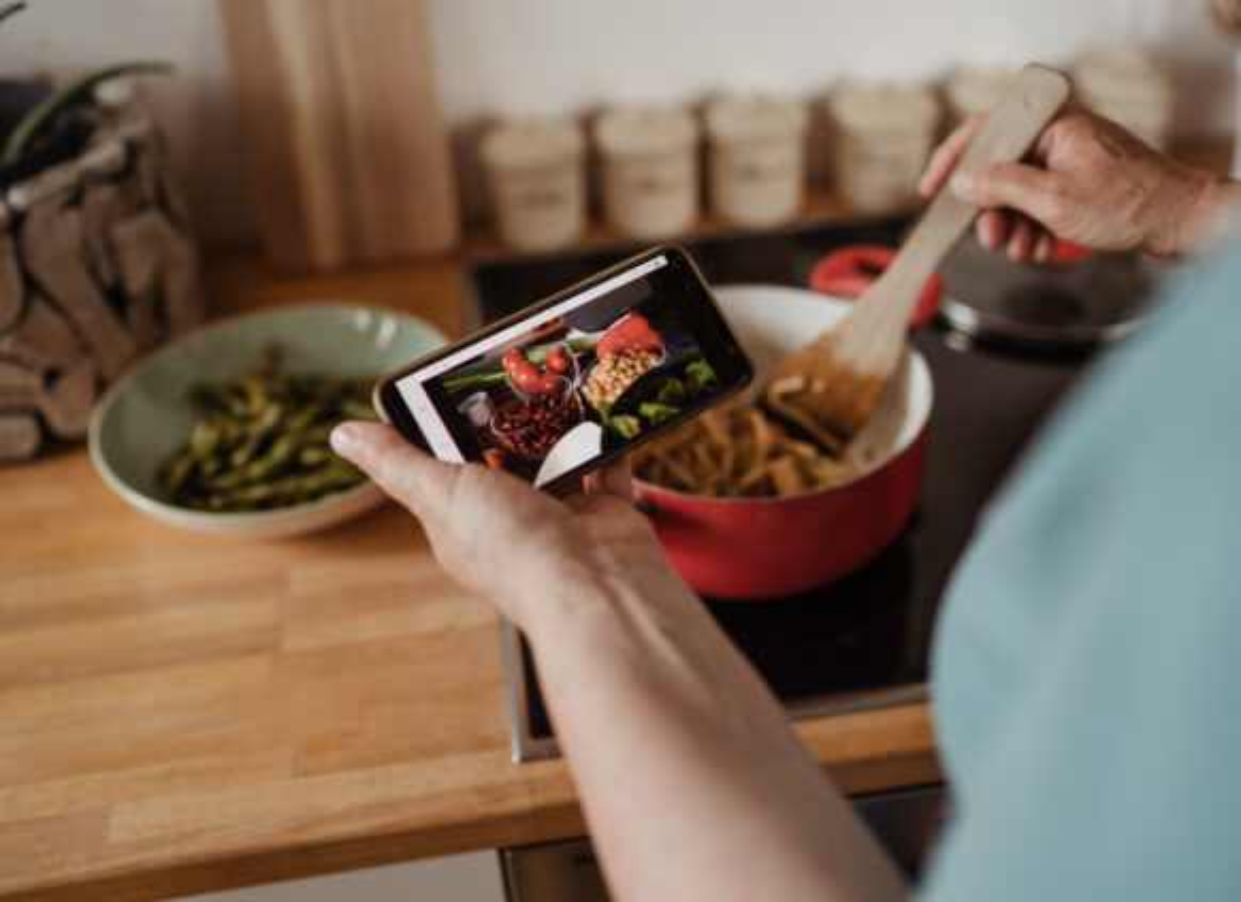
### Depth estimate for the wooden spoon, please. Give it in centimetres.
95.5

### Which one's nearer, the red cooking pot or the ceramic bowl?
red cooking pot

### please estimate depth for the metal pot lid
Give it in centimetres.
110.5

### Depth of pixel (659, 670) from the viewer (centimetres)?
68.6

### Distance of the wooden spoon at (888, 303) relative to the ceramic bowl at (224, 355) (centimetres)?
42.3

